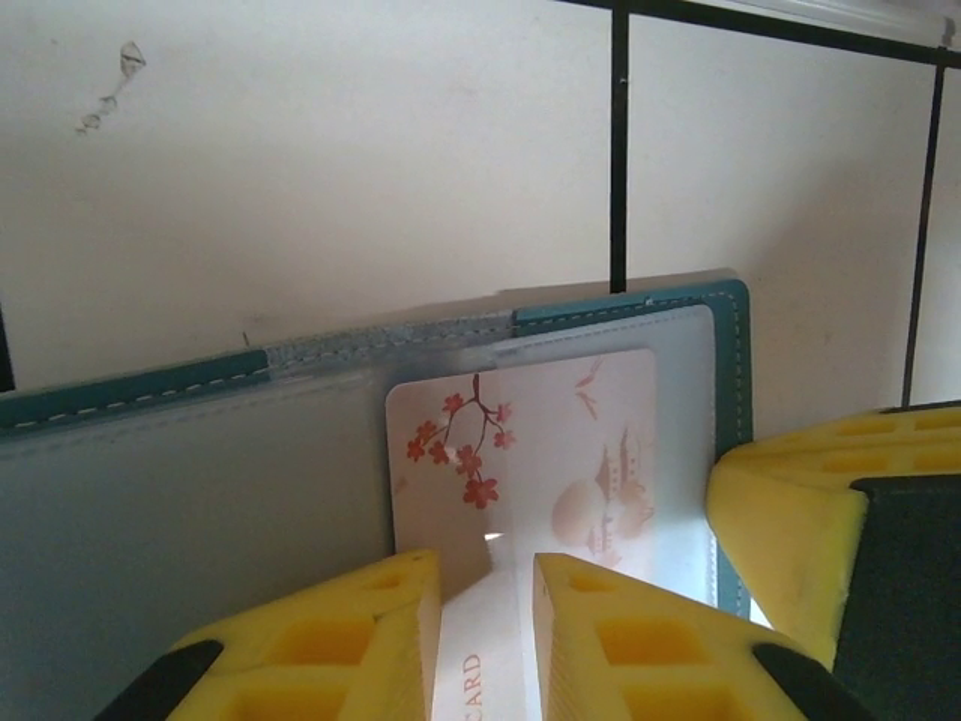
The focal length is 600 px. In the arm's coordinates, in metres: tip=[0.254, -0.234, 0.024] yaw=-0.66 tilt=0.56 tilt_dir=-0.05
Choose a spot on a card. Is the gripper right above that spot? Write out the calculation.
Card: at (526, 452)
Where the gripper would land: (447, 542)
Error right in the picture: about 0.017 m
Error up in the picture: about 0.014 m
Picture right, in the arm's axes = (cos(yaw), sin(yaw)) = (cos(-0.66), sin(-0.66)) = (0.790, -0.613)
Picture up, in the arm's axes = (-sin(yaw), cos(yaw)) = (0.613, 0.790)
Move = error right * picture right + error up * picture up = 0.017 * (0.790, -0.613) + 0.014 * (0.613, 0.790) = (0.022, 0.001) m
Target = tip + move = (0.254, -0.234) + (0.022, 0.001) = (0.276, -0.233) m
Length of the move = sqrt(0.022^2 + 0.001^2) = 0.022 m
Lined up (within 0.02 m)? 0.022 >= 0.02, so no
